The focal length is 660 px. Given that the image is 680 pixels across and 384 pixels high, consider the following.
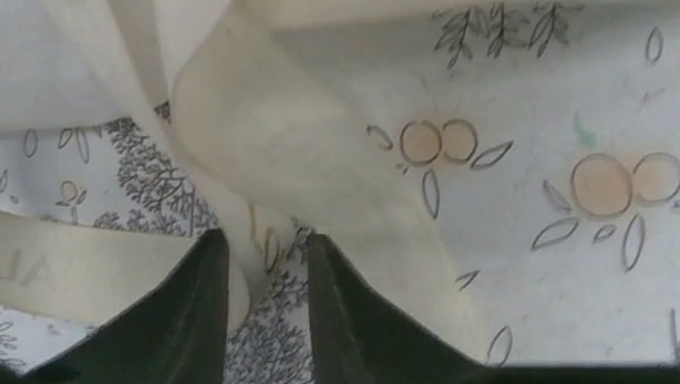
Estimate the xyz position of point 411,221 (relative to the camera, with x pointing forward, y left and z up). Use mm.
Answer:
(148, -15, -6)

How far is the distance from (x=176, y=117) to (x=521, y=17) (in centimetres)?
7.1

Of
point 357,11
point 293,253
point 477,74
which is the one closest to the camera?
point 357,11

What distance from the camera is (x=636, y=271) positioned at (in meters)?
0.14

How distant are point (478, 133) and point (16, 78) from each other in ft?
0.30

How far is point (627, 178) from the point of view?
133 millimetres

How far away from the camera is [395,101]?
0.14 metres

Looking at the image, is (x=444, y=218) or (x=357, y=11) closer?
(x=357, y=11)

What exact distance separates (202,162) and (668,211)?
9.0cm

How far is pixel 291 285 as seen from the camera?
16.2 cm

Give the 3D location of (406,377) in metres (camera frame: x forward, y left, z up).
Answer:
(0.074, -0.007, -0.020)

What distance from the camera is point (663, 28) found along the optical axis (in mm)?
125

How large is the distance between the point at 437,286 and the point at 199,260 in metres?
0.06

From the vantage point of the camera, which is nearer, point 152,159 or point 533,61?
point 533,61

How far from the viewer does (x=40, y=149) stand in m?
0.18

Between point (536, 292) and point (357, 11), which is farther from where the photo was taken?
point (536, 292)

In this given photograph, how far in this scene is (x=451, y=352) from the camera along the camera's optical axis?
0.275 feet

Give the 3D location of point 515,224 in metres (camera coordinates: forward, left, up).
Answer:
(0.142, -0.036, -0.007)

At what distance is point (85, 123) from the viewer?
0.13m

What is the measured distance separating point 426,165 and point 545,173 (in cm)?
2.4

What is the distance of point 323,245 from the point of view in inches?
5.27

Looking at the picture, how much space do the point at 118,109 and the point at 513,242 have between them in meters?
0.09

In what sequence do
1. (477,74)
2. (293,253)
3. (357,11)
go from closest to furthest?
(357,11) < (477,74) < (293,253)
